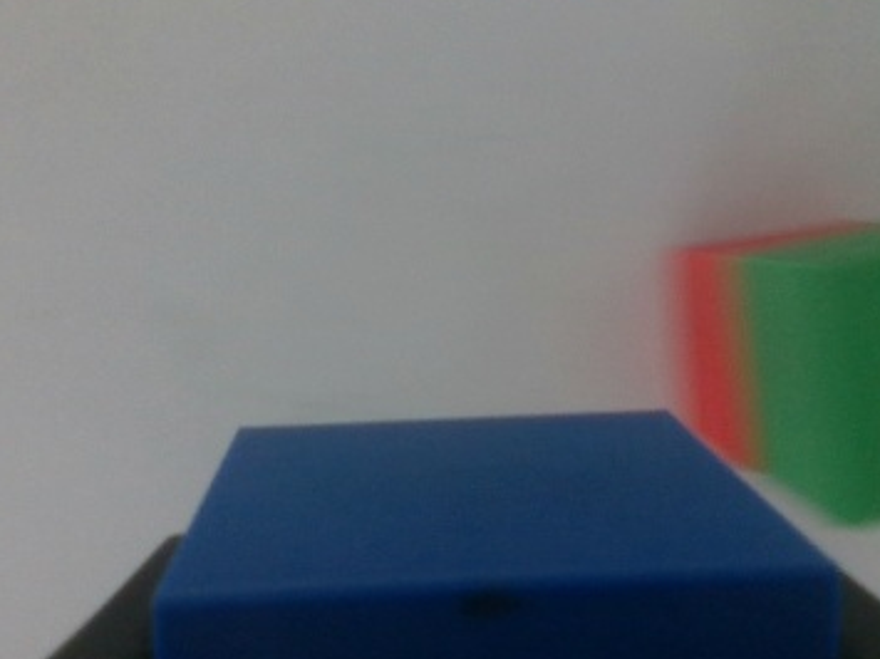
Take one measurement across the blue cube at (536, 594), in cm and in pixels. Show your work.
True size ~ 5.8 cm
Opposite edges: (157, 594), (836, 594)
Size in pixels = 836 - 157 = 679 px
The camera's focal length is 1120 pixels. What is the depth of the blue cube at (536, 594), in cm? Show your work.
Distance from the camera = focal length * true size / size in pixels = 1120 * 5.8 / 679 = 9.6 cm
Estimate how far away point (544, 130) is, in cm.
29.5
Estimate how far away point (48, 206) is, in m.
0.286
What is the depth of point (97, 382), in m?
0.291
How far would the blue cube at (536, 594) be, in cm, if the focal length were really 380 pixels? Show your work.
Distance from the camera = focal length * true size / size in pixels = 380 * 5.8 / 679 = 3.2 cm
